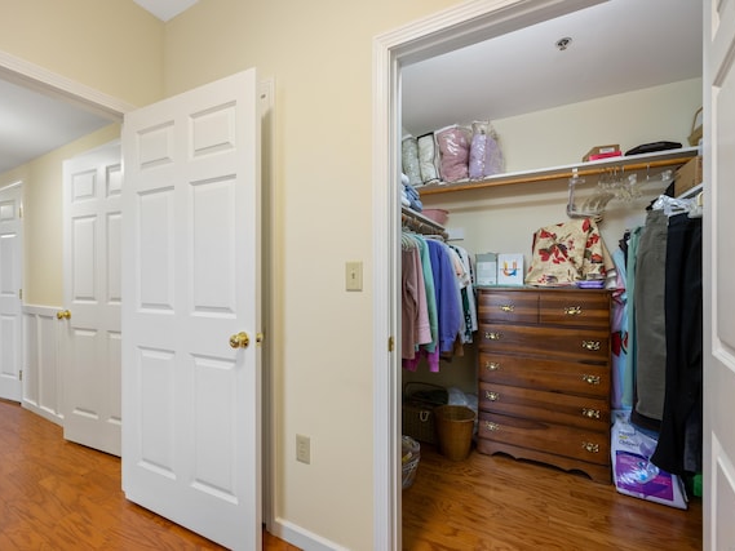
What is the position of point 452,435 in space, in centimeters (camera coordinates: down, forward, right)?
(105, 223, 55)

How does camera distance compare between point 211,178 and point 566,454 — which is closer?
point 211,178

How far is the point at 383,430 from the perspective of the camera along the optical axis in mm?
1279

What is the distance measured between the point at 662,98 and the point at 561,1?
186 cm

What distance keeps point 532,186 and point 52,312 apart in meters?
3.95

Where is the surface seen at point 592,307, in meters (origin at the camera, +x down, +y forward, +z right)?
(0.19, 2.07, 1.35)

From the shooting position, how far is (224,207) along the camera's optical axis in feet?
4.58

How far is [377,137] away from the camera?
127 cm

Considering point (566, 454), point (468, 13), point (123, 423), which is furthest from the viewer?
point (566, 454)

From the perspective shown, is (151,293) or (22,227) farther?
(22,227)

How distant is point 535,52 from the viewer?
1.94 metres

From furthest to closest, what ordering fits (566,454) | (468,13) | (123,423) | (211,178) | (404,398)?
(404,398)
(566,454)
(123,423)
(211,178)
(468,13)

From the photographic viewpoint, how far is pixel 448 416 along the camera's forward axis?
7.87 feet

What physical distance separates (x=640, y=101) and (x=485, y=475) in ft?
8.69

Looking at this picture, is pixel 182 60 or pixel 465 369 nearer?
pixel 182 60

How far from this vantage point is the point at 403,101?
2455mm

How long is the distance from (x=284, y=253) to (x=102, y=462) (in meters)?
1.99

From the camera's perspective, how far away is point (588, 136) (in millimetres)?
2471

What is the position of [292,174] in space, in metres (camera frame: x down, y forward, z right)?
(-0.44, 1.47, -0.33)

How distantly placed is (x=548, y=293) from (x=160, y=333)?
2184mm

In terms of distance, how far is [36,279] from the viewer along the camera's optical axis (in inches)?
113

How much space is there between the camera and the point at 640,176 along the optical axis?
2.29 metres

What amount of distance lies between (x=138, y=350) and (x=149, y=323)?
172 mm
